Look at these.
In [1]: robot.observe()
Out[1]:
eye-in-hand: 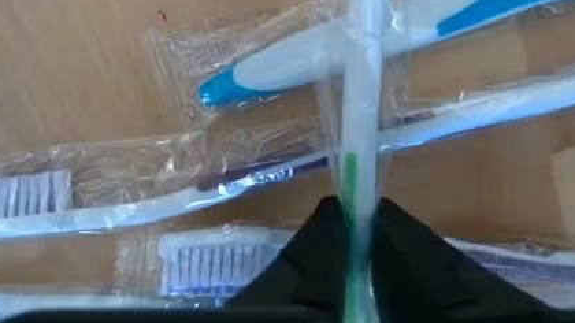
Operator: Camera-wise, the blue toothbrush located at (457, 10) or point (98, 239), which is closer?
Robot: blue toothbrush located at (457, 10)
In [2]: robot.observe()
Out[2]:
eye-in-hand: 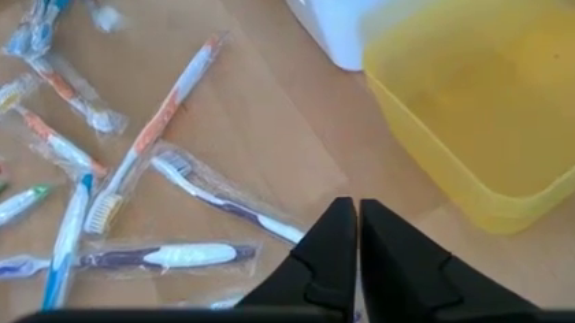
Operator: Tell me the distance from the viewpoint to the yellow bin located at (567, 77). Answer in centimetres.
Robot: 27.8
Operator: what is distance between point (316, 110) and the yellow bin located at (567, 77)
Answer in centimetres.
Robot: 17.0
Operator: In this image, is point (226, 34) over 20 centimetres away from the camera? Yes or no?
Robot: yes
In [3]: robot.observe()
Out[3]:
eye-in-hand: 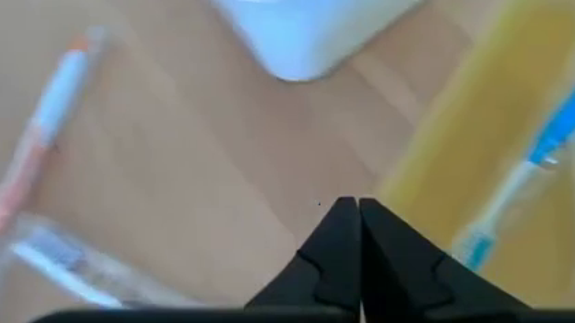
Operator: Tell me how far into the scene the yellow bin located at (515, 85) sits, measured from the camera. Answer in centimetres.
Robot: 21.8
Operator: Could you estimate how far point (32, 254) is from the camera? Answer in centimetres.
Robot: 23.0
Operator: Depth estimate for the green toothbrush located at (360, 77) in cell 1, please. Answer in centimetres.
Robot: 10.9
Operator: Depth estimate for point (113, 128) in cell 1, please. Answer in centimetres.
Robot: 12.0
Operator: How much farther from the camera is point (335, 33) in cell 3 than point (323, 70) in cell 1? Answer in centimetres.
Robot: 9.5
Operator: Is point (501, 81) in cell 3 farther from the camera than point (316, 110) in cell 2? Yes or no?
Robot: no
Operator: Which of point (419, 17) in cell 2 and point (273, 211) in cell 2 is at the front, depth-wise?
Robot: point (419, 17) in cell 2
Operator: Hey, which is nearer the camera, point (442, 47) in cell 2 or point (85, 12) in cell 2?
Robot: point (442, 47) in cell 2
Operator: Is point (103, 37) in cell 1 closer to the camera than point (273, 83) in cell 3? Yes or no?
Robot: yes
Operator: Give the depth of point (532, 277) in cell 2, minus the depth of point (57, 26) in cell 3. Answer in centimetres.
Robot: -5.6
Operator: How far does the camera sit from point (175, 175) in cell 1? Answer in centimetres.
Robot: 12.3
